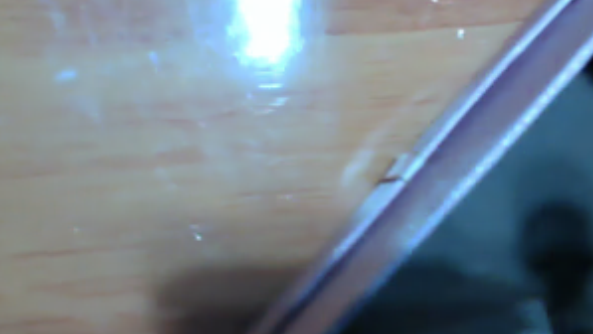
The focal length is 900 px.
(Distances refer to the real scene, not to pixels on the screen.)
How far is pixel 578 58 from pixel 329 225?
4.00 inches

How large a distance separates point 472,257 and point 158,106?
112mm

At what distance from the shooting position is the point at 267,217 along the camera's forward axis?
288mm

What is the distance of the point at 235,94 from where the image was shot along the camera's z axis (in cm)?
28.6

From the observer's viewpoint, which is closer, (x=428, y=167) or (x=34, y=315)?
(x=428, y=167)

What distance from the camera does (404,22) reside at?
29.0 centimetres

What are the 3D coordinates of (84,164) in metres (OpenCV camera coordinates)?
(-0.066, -0.001, 0.283)

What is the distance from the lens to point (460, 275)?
0.955 feet

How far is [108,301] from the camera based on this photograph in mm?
285

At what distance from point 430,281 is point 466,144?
63 mm

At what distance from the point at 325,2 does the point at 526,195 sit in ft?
0.295

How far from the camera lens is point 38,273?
0.926ft

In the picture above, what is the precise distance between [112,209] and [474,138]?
0.381ft

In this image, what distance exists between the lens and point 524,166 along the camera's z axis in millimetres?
291

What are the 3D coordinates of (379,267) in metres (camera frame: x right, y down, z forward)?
(0.020, 0.025, 0.223)

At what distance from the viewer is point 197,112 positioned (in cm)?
28.5

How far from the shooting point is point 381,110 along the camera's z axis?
29.1 cm

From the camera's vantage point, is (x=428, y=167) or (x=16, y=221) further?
(x=16, y=221)

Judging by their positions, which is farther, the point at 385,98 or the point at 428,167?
the point at 385,98

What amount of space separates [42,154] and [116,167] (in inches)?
0.90

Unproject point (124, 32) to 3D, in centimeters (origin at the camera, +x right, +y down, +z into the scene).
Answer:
(-5.4, -4.2, 28.2)
